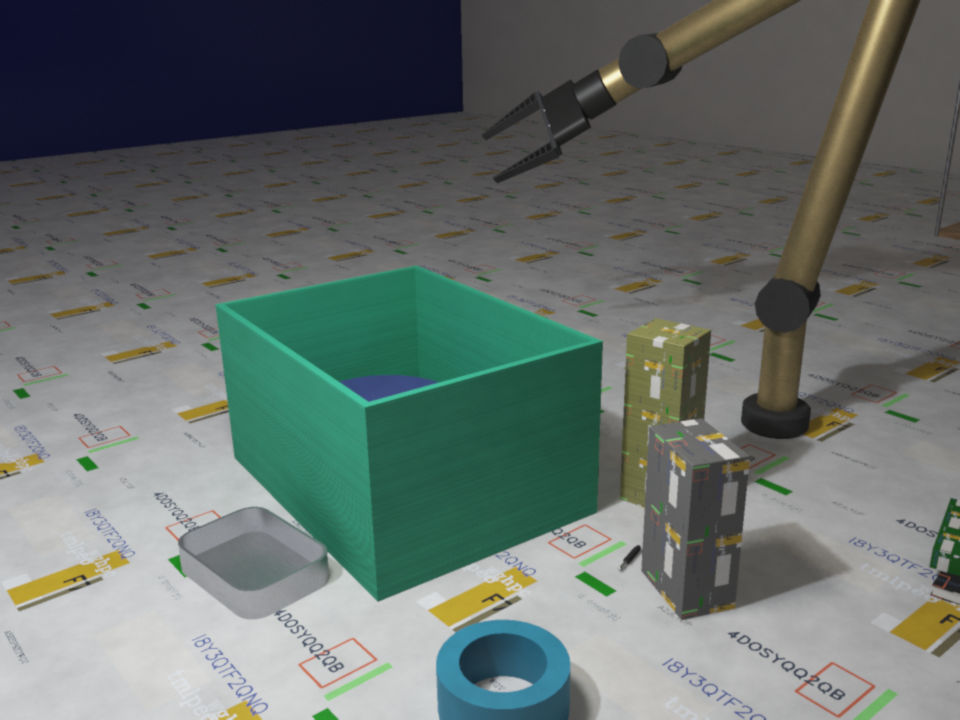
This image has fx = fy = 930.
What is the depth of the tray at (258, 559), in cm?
95.3
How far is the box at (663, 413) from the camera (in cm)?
111.6
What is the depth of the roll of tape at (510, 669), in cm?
79.1
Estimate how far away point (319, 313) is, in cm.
126.7
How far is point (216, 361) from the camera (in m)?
1.61
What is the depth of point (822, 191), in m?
1.17
